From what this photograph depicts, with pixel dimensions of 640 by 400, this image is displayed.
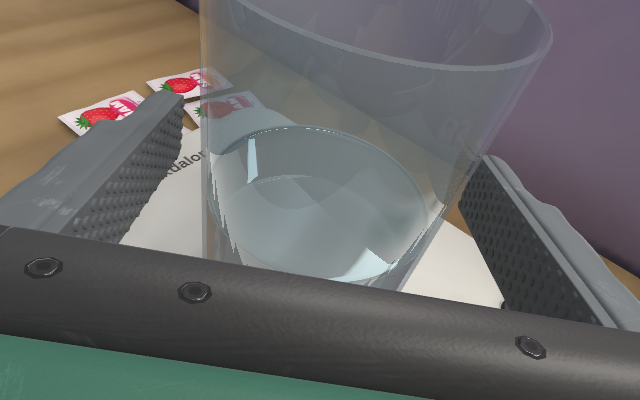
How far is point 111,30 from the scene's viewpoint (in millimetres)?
372

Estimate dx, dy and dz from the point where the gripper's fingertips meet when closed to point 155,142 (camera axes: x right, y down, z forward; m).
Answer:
(-0.054, 0.000, -0.037)

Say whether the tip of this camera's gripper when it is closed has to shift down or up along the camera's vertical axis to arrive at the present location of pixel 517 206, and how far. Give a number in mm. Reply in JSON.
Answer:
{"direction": "down", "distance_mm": 20}

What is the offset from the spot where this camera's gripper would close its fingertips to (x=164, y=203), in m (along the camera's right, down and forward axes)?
(-0.078, 0.019, 0.047)

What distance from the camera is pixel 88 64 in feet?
1.095

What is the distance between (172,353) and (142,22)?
0.390 m

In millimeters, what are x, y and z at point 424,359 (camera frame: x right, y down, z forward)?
(14, 22, 66)

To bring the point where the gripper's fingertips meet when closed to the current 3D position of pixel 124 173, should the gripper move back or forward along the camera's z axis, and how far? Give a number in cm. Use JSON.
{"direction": "back", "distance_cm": 6.3}

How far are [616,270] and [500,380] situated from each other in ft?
0.891

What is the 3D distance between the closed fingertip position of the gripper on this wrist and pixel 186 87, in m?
0.183

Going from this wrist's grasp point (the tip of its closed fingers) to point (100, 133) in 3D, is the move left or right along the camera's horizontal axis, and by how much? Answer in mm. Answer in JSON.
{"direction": "left", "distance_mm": 63}

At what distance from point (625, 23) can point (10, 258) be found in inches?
11.09

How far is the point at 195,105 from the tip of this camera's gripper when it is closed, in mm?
166

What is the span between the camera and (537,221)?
140mm

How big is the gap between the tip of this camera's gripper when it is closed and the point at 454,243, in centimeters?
10.3

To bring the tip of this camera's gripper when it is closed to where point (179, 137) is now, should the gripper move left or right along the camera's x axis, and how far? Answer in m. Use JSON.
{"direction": "left", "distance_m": 0.055}

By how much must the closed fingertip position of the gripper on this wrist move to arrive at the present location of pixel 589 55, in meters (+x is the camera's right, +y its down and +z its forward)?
(0.142, -0.060, 0.075)

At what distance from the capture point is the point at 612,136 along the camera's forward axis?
0.271 meters

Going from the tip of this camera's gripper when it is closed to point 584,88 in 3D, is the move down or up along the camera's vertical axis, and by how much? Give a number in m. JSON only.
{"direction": "up", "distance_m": 0.044}

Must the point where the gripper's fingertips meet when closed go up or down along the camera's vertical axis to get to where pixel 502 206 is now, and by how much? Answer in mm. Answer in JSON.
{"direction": "down", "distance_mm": 20}
